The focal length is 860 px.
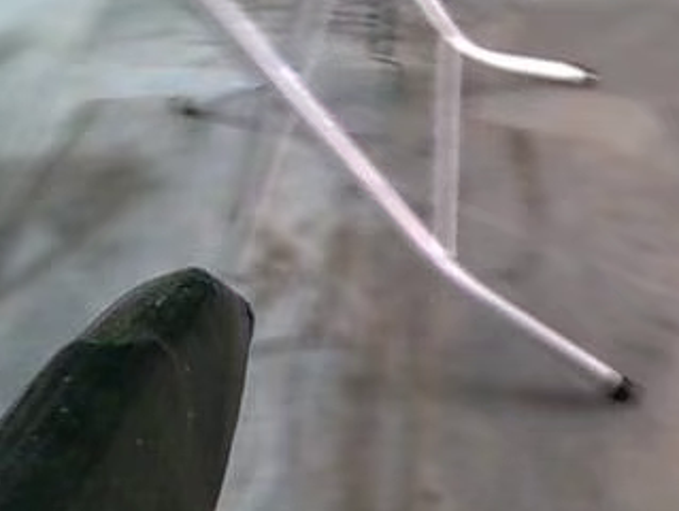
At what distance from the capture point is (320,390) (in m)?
0.949

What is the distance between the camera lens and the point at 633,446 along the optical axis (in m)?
0.828

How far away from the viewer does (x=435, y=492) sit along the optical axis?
84.5 cm

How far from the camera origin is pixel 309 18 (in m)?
0.732

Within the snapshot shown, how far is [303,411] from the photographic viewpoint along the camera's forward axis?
936 millimetres

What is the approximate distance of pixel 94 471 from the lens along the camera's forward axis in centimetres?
6.4

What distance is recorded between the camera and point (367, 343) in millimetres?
976

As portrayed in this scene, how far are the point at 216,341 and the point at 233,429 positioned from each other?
0.040 feet

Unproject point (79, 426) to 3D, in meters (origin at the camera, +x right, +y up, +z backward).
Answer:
(-0.019, -0.013, -0.068)

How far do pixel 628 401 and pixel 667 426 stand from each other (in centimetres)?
4.7

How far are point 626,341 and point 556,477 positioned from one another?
0.584 ft

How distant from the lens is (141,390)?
7.3 centimetres

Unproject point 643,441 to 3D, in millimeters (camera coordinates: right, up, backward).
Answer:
(304, -187, -829)

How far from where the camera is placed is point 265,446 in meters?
0.919

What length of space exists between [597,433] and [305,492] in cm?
30.1

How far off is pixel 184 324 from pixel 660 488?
81.0 cm

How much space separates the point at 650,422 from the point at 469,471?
190 mm

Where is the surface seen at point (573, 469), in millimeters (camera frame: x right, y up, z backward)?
(231, -212, -826)
